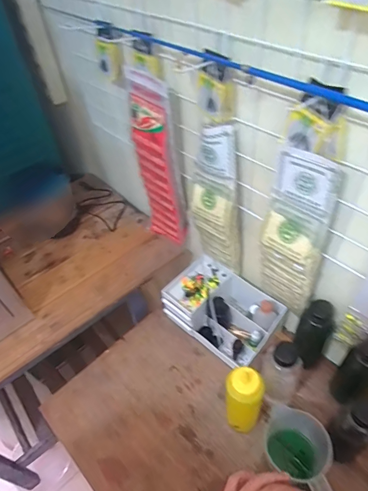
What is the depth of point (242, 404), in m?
0.593
